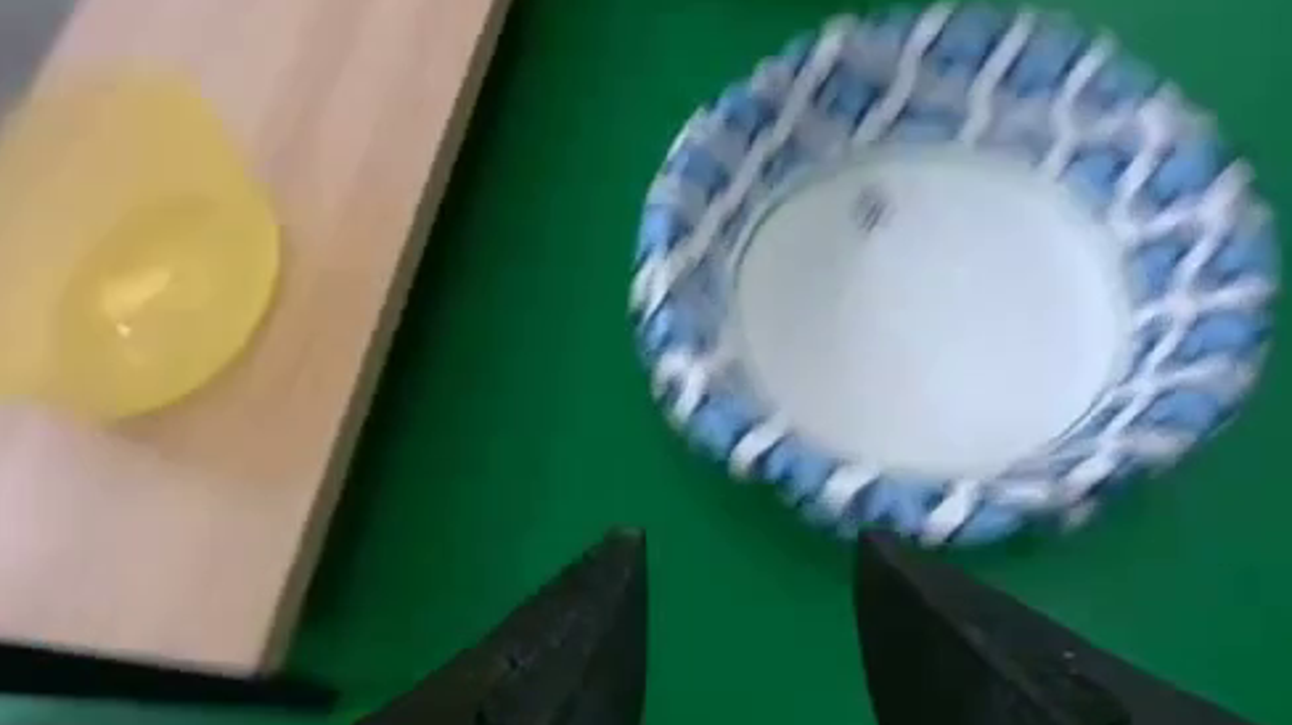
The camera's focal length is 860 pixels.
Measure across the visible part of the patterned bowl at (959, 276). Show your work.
Physical span ~ 18.3 cm
Opposite edges: (641, 225), (1269, 322)
Apparent span = sqrt((1269 - 641)**2 + (322 - 225)**2) = 635 px
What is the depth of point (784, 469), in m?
0.24
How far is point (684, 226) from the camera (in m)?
0.28
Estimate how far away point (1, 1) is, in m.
1.79
